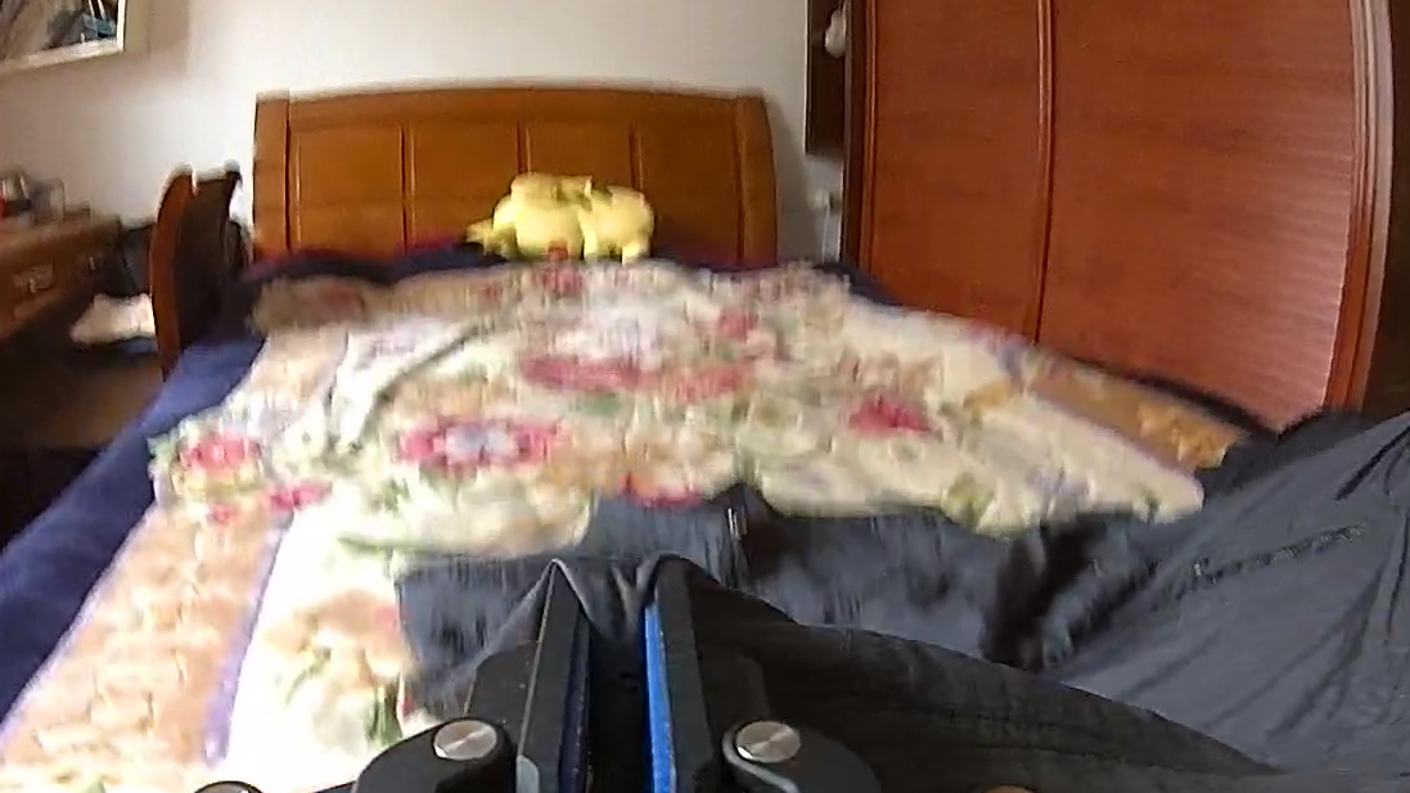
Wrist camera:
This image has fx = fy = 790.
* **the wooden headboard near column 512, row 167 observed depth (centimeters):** 199.9
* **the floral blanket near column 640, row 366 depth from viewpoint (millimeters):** 1264
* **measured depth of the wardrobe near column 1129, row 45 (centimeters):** 99.7
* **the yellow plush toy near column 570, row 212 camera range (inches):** 73.9
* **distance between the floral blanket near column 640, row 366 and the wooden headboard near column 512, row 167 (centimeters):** 97.0
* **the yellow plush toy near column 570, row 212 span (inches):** 15.9
